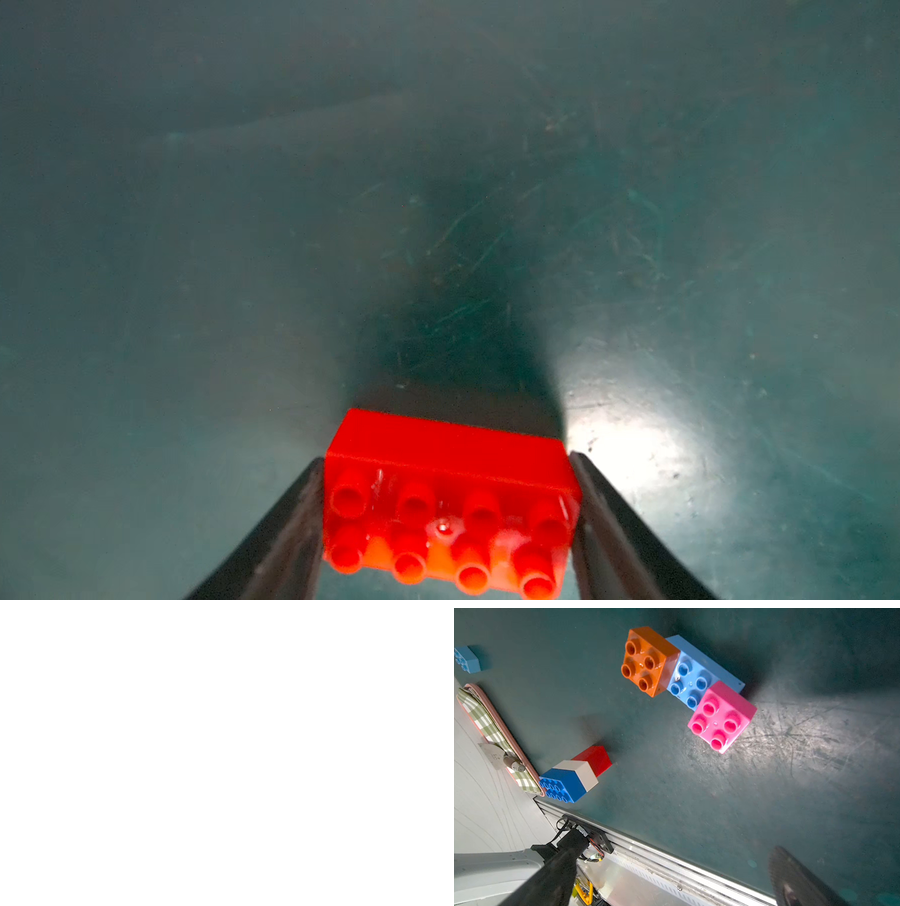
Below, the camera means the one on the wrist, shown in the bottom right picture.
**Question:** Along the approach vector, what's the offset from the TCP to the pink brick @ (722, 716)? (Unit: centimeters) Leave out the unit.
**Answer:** 5.9

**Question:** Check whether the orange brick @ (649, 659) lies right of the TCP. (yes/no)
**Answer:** No

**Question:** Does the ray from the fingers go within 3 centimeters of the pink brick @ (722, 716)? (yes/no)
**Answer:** No

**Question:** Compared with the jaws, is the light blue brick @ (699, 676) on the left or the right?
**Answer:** right

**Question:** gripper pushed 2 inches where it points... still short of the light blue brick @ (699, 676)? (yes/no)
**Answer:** Yes

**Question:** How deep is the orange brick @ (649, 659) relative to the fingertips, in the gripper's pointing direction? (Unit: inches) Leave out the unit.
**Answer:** 3.3

